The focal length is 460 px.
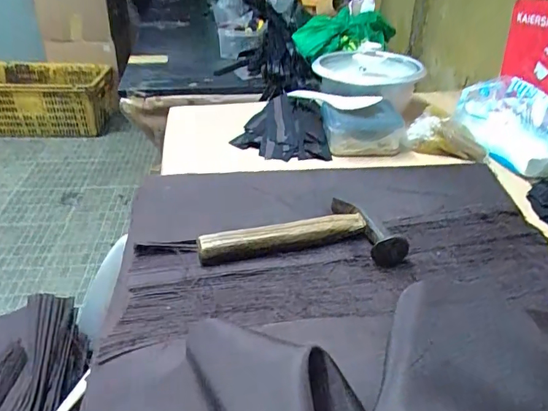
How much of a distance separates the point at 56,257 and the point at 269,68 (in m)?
1.226

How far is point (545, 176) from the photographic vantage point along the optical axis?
700 millimetres

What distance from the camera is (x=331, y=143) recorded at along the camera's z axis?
758 millimetres

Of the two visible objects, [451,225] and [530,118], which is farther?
[530,118]

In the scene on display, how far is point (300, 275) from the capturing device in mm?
455

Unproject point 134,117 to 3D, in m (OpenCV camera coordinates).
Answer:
(-0.370, -0.234, 1.234)

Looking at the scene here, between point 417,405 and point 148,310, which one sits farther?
point 148,310

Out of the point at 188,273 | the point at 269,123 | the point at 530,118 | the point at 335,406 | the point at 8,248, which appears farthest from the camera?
the point at 8,248

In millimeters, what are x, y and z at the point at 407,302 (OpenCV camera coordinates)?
(103, 75, 350)

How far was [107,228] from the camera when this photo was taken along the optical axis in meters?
2.172

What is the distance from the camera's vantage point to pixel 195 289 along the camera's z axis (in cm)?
43.2

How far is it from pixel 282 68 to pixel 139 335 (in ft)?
3.145

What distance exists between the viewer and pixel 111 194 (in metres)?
2.285

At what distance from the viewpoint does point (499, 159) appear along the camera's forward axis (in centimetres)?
74.8

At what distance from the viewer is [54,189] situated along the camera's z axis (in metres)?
2.493

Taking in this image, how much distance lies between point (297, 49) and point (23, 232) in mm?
1510

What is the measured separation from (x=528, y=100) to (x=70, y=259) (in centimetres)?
168.9

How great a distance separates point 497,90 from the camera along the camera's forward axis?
79.4cm

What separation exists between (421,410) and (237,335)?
120 millimetres

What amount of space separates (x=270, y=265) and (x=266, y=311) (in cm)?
6.0

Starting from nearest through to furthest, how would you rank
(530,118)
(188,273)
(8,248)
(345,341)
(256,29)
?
(345,341) → (188,273) → (530,118) → (256,29) → (8,248)

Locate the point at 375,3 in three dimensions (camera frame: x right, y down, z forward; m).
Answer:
(0.376, -0.745, 1.669)

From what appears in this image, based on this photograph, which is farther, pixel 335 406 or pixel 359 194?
pixel 359 194
